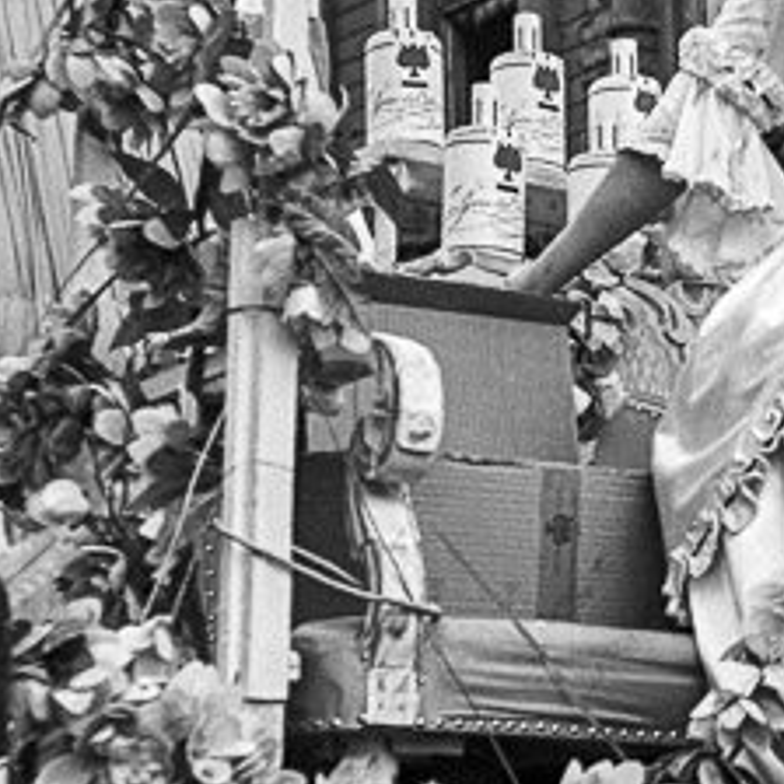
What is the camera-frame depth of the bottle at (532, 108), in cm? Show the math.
Edges: (533, 11), (533, 179)
Physical span across the line of sight: about 24.3 cm
Apparent span = 179 - 11 = 168 px
Focal length: about 2890 px
Distance = focal length * physical span / apparent span = 2890 * 24.3 / 168 = 418.0 cm
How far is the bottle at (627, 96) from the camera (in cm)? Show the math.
Edges: (638, 41), (589, 152)
Physical span across the line of sight: about 18.0 cm
Apparent span = sqrt((638 - 589)^2 + (152 - 41)^2) = 121 px
Distance = focal length * physical span / apparent span = 2890 * 18.0 / 121 = 429.9 cm
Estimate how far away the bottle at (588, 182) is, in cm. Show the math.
Edges: (635, 110), (630, 253)
Physical span across the line of sight: about 20.5 cm
Apparent span = sqrt((635 - 630)^2 + (253 - 110)^2) = 143 px
Distance = focal length * physical span / apparent span = 2890 * 20.5 / 143 = 414.3 cm
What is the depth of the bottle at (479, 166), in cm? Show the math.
Edges: (485, 83), (485, 270)
Physical span across the line of sight: about 24.6 cm
Apparent span = 270 - 83 = 187 px
Distance = focal length * physical span / apparent span = 2890 * 24.6 / 187 = 380.2 cm
